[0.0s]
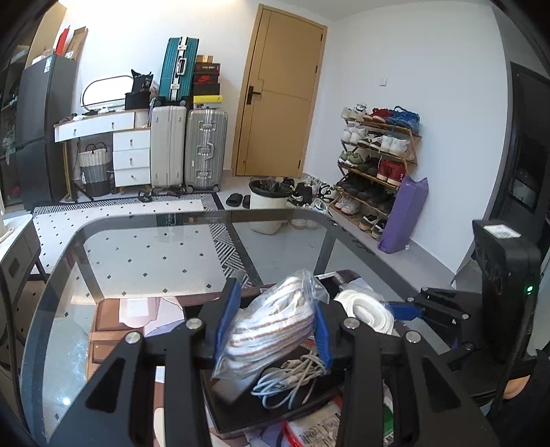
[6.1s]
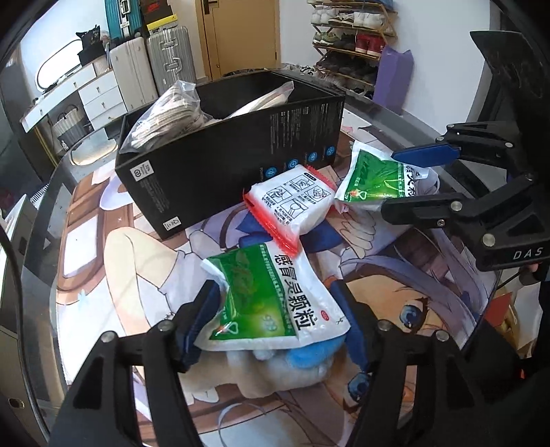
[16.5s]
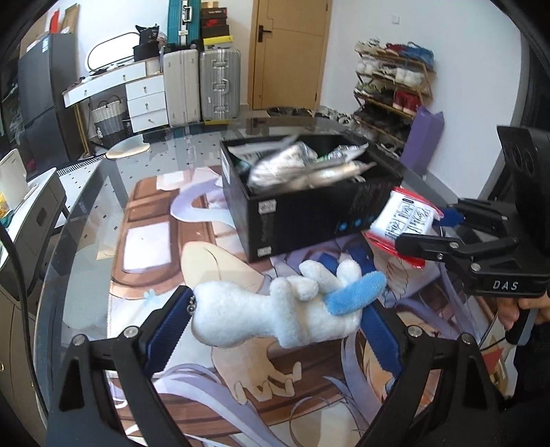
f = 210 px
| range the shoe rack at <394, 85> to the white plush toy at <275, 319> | 1.8 m |
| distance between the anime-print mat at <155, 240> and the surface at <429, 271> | 0.3 m |
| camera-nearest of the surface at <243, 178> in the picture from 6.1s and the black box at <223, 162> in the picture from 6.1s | the black box at <223, 162> in the picture from 6.1s |
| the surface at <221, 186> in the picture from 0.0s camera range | 2.0 m |
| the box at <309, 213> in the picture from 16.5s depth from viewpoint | 0.2 m |
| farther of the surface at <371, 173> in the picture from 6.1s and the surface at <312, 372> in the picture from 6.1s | the surface at <371, 173> in the picture from 6.1s |
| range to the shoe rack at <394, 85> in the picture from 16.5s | 1.2 m |
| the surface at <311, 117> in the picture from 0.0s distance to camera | 2.4 m |
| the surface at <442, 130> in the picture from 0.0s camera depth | 1.0 m |
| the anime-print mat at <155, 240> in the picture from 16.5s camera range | 0.2 m |
